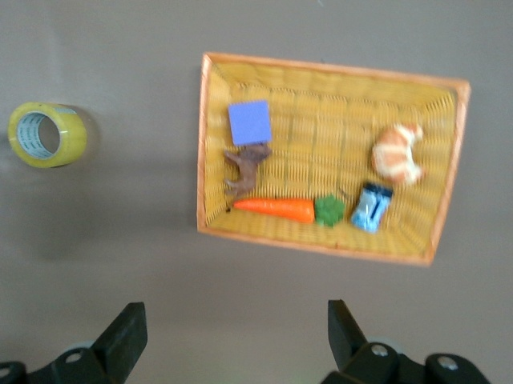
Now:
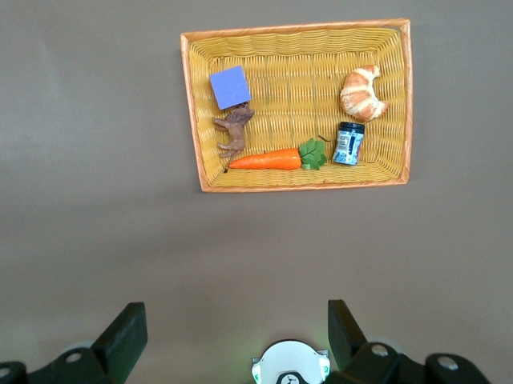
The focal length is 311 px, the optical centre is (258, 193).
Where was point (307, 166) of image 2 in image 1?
[320, 221]
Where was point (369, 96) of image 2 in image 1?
[405, 159]
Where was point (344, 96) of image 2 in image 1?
[376, 152]
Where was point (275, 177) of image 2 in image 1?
[282, 227]
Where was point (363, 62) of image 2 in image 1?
[405, 117]
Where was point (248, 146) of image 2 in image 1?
[259, 187]
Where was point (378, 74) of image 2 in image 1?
[420, 135]
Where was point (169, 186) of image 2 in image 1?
[163, 212]
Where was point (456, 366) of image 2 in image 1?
on the gripper
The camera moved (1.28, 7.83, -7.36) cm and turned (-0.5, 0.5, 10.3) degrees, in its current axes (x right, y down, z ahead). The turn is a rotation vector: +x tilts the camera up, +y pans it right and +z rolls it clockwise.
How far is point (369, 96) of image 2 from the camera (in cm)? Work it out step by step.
Match in image 1: (405, 159)
Lens distortion: small
With the camera's turn undone = (405, 159) rotated by (0.5, -0.5, -10.3) degrees = (393, 131)
Parallax in y = 131 − 96 = 35 px
Pixels from centre = 131 − 193 = -62 px
Depth = (focal length × move down − pixels from centre × move ahead) ÷ parallax = (311 × 7.83 − (-62) × (-7.36)) ÷ 35 = (2435.13 − 456.32) ÷ 35 = 1978.81 ÷ 35 = 56.5 cm
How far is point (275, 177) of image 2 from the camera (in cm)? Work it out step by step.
Match in image 1: (282, 227)
Lens distortion: small
With the camera's turn undone = (282, 227) rotated by (0.5, -0.5, -10.3) degrees = (285, 220)
Parallax in y = 220 − 177 = 43 px
Pixels from centre = 220 − 193 = 27 px
Depth = (focal length × move down − pixels from centre × move ahead) ÷ parallax = (311 × 7.83 − 27 × (-7.36)) ÷ 43 = (2435.13 − (-198.72)) ÷ 43 = 2633.85 ÷ 43 = 61.3 cm
